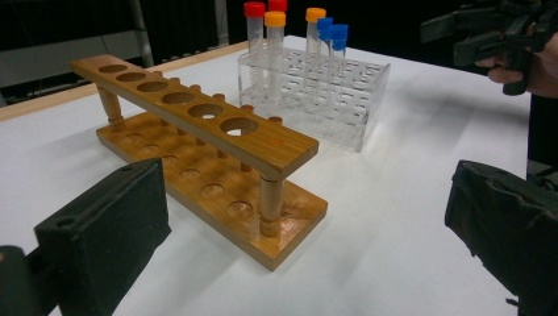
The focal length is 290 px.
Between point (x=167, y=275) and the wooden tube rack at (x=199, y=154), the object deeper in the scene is the wooden tube rack at (x=199, y=154).
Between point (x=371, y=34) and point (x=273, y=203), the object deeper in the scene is point (x=371, y=34).
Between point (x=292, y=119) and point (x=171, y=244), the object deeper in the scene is point (x=292, y=119).
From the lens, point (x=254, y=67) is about 317mm away.
